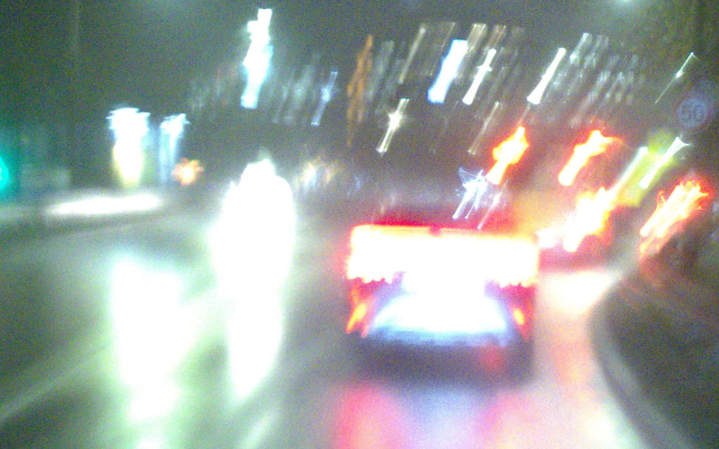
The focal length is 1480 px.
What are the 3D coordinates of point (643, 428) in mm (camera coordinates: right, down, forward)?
(1933, 1381, 10064)

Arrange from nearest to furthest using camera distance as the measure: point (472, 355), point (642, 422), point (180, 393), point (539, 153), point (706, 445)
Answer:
point (706, 445) < point (642, 422) < point (180, 393) < point (472, 355) < point (539, 153)

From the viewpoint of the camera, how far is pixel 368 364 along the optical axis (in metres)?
12.5

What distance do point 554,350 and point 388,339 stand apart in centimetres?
140

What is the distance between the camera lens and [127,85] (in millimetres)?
50543

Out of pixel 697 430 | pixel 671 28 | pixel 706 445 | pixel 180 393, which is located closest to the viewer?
pixel 706 445

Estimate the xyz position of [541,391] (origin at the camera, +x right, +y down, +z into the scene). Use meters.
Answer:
(1.52, 1.39, 12.35)

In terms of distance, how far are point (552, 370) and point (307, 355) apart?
2.06 metres

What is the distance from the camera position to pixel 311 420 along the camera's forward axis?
10196mm

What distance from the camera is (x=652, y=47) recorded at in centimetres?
2588

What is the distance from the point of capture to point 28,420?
983 centimetres

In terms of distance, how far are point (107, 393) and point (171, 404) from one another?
91cm

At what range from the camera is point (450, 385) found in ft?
40.4

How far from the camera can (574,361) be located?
1229 cm

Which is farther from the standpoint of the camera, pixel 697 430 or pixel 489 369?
pixel 489 369

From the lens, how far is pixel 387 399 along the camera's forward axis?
12.5 meters

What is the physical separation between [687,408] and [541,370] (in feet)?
7.91

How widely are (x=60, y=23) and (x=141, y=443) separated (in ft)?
101

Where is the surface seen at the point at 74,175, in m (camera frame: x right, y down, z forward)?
(-12.61, -2.14, 65.26)

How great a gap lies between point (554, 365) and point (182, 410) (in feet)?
11.8

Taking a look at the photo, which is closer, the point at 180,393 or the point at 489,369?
the point at 180,393

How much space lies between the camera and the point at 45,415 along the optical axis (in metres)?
10.4

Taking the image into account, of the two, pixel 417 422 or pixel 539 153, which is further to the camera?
pixel 539 153
